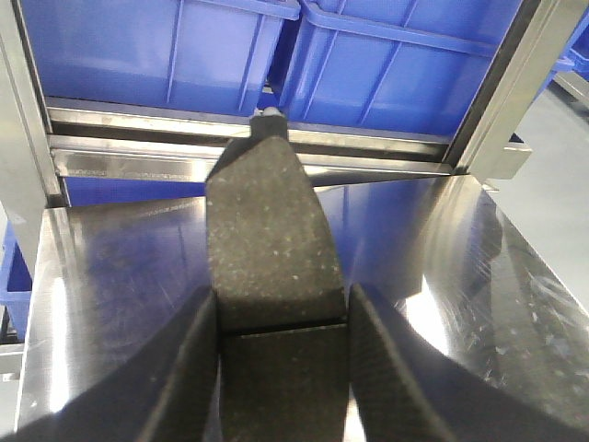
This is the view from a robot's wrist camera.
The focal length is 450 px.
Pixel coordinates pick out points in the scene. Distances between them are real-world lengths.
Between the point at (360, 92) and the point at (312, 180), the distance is 152 millimetres.
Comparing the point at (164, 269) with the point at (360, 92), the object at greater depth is the point at (360, 92).
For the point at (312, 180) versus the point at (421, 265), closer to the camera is the point at (421, 265).
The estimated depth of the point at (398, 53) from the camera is 649 millimetres.
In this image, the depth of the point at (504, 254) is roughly 597 millimetres.
